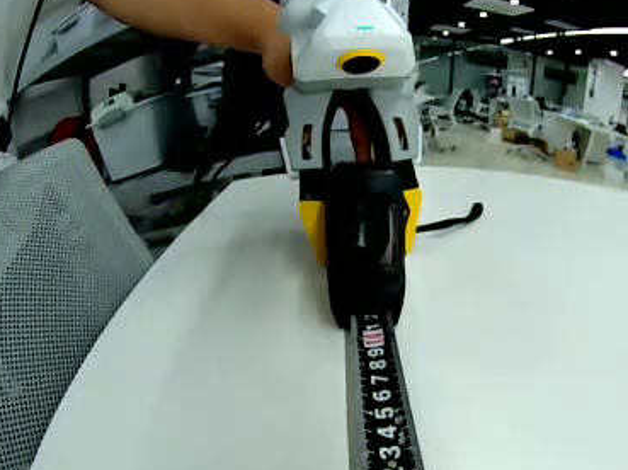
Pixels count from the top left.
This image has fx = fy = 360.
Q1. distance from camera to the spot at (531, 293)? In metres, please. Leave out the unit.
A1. 0.217

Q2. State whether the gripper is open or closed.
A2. Closed around an object

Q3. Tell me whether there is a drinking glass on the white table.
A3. No, there is no drinking glass on the white table.

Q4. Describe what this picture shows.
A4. A white device with black and yellow parts, touched by a person's hand, is at a tape measure extended across a white table, with a grey mesh chair to the left and an office in the background.

